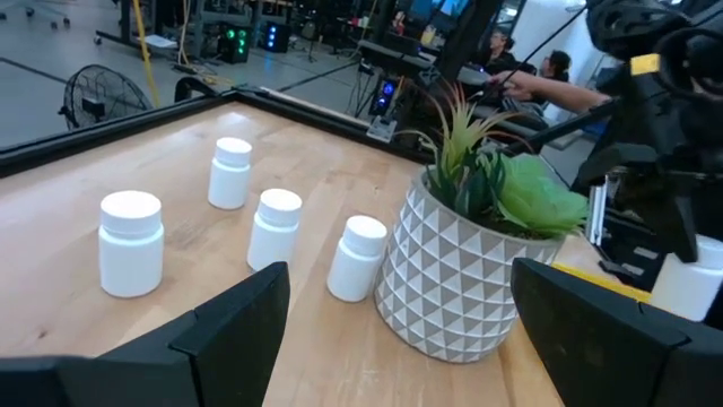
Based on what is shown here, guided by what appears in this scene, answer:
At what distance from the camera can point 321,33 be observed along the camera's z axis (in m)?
4.76

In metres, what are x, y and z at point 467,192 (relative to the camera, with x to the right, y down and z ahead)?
(0.070, -0.010, 0.248)

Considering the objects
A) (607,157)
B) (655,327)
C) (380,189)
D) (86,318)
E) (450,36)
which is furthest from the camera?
(450,36)

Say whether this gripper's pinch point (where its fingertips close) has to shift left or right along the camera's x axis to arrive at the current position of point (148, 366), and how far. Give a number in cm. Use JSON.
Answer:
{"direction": "left", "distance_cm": 3.9}

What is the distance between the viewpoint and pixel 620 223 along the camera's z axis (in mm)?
736

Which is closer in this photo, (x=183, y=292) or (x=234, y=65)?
(x=183, y=292)

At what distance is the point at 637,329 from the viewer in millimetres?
62

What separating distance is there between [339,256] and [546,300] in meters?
0.24

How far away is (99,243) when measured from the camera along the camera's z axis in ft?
0.81

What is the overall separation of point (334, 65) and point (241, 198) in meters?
4.76

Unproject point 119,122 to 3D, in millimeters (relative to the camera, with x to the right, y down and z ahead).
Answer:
(-322, -111, 476)

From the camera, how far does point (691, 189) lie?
0.31 meters

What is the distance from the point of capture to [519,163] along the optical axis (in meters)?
0.28

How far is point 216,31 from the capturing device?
444.8 cm

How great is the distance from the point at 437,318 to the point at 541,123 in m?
0.95

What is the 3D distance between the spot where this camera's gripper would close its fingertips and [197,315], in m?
0.06

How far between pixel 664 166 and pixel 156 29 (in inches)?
203.06

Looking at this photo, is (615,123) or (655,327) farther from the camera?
(615,123)

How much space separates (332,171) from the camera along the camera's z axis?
58.1cm

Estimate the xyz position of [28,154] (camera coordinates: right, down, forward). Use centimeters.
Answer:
(-33.5, -5.3, 36.1)

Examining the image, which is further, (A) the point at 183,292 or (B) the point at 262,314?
(A) the point at 183,292

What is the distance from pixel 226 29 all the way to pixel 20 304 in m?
4.97

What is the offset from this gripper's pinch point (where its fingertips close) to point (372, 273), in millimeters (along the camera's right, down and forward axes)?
(-3, 39, 213)

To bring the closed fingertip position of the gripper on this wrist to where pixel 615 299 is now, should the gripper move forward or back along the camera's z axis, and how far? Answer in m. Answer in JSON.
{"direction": "back", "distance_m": 0.034}

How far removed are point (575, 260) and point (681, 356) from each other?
1.899 feet

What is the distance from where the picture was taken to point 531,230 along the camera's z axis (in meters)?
0.26

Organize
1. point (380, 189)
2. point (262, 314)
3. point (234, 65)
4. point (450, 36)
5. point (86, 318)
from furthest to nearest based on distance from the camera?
1. point (234, 65)
2. point (450, 36)
3. point (380, 189)
4. point (86, 318)
5. point (262, 314)
